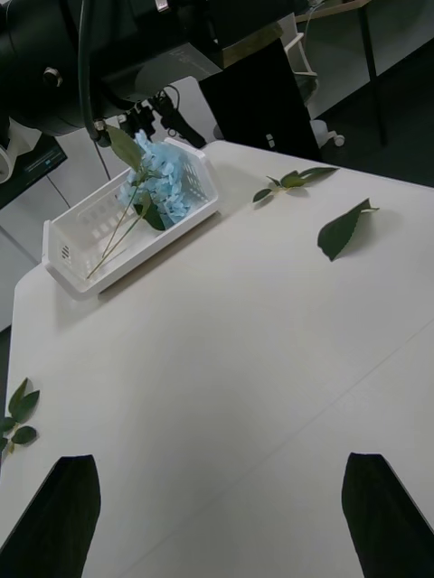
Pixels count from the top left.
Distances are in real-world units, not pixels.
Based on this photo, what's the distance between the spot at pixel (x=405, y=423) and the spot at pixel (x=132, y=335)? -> It comes to 15.9 inches.
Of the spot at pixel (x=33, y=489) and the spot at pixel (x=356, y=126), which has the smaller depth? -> Going with the spot at pixel (x=33, y=489).
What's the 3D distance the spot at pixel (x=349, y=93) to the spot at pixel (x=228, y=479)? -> The distance is about 115.8 inches.
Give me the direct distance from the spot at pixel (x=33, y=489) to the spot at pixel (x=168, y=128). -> 37.0 inches
